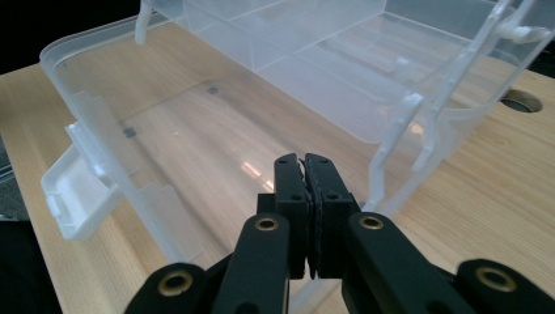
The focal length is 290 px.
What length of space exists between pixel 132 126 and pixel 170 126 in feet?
0.154

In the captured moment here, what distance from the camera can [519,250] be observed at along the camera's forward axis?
0.235 metres

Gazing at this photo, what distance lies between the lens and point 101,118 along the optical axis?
0.749 ft

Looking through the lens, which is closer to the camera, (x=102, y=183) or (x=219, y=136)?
(x=102, y=183)

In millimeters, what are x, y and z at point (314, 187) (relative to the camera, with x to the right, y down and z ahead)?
(12, 10, 88)

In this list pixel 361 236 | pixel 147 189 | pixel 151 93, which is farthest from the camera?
pixel 151 93

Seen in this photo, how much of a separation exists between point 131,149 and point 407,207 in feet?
0.968

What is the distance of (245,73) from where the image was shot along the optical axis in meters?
0.415

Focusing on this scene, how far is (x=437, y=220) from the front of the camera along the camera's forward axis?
0.832 ft

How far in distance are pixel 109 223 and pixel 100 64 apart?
11.93 inches

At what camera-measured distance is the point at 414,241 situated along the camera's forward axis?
0.241 metres

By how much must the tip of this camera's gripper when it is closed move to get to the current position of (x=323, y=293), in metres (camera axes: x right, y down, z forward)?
(0.027, 0.097, 0.102)

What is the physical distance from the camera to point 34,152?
31.9 centimetres

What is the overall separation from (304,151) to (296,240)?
234mm

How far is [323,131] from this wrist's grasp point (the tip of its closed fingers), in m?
0.226

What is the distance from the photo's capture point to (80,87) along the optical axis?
1.313 feet

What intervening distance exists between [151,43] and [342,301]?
48.6 cm

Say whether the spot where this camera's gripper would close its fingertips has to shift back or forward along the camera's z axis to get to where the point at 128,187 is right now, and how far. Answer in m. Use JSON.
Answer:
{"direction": "forward", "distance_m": 0.049}

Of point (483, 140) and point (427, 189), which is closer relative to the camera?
point (427, 189)

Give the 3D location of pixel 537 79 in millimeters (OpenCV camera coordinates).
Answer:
(363, -109, 395)

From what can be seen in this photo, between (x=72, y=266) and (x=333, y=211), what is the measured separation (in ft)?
0.821

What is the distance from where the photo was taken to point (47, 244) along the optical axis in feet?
0.803

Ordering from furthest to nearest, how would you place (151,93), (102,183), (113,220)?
(151,93) > (113,220) > (102,183)

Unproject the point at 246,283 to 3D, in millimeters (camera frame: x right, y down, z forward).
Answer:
(-6, 23, 52)

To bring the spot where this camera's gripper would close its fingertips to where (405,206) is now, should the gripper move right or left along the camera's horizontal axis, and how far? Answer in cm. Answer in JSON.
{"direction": "right", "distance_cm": 11.0}

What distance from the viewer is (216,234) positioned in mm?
248
